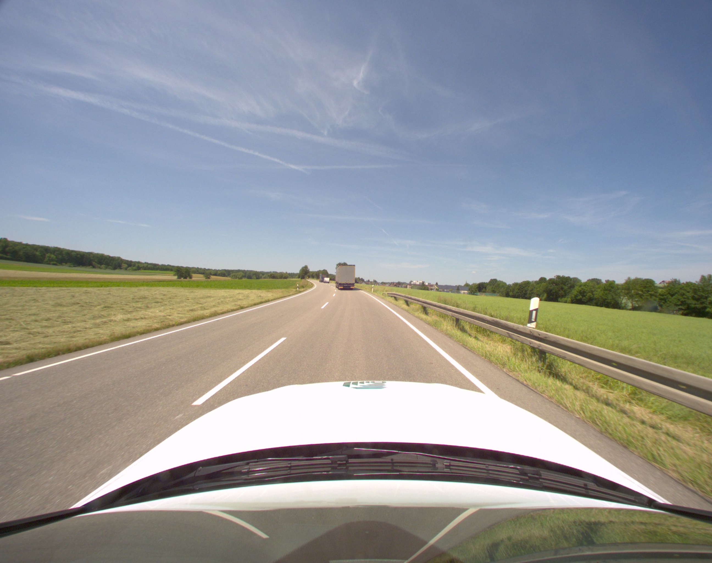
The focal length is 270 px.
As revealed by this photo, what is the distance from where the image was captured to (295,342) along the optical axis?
6674mm

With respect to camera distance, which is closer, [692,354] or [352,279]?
[692,354]

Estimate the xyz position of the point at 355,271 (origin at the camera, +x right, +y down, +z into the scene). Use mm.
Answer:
(-908, -1247, 40986)

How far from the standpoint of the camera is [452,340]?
6.68 metres

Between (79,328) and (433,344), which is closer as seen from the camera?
(433,344)

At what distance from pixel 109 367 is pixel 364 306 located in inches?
484

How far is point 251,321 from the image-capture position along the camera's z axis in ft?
34.0

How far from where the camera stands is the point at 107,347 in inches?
255

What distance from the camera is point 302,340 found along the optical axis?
272 inches

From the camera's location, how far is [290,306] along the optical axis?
1625cm

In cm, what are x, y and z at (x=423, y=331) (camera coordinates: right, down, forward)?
(188, 152, 796)

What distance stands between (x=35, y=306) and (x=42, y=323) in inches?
410

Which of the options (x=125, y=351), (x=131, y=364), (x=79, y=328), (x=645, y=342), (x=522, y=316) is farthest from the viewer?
(x=522, y=316)

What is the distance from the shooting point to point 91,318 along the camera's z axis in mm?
15548

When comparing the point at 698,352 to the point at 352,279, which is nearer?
the point at 698,352

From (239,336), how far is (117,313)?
1595 cm

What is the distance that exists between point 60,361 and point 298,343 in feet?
15.2

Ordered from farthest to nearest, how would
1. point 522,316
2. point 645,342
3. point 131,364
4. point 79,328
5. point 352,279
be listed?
point 352,279 → point 522,316 → point 79,328 → point 645,342 → point 131,364

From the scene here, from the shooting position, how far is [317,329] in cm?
850

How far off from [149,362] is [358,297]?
2016 centimetres

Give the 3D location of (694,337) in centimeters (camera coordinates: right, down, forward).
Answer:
(1761, 301, 1407)

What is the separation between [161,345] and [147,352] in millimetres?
521

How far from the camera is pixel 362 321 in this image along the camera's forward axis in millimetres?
10140
